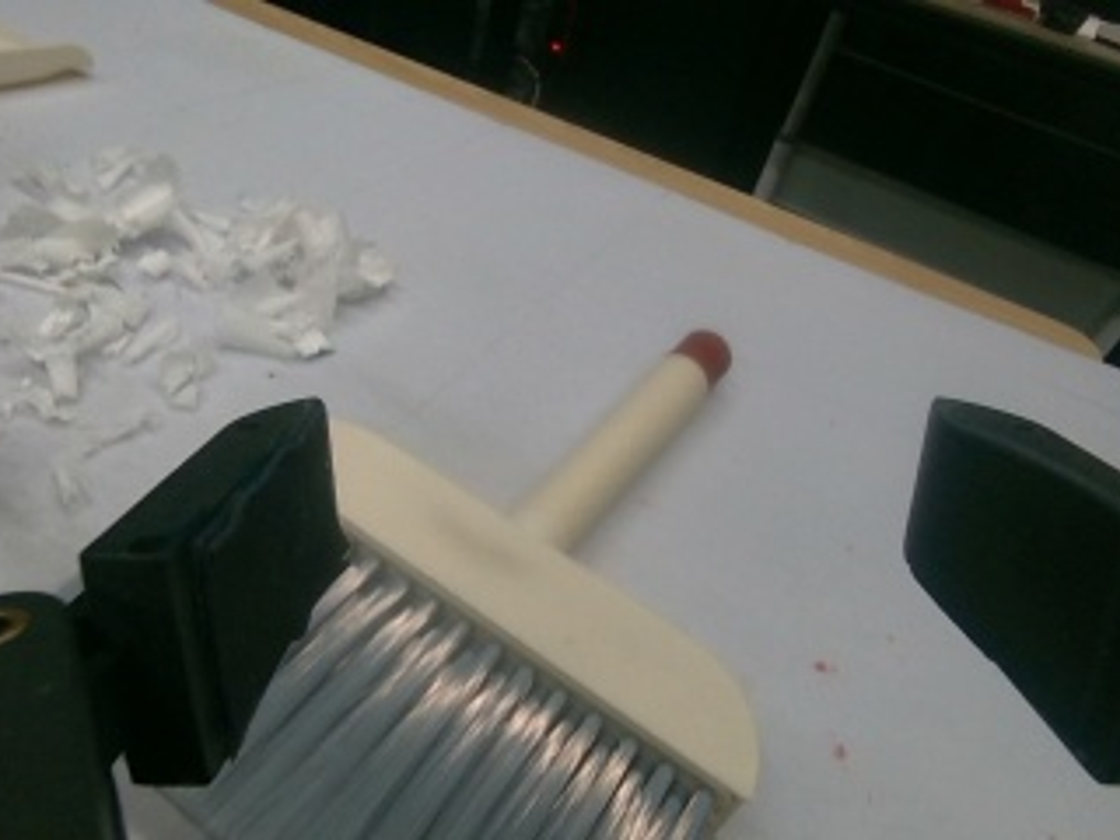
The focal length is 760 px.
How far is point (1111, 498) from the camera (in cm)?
7.0
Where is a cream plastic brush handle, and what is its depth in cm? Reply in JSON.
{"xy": [554, 516], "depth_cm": 23.3}
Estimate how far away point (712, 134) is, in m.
1.695
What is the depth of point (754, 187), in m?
1.691
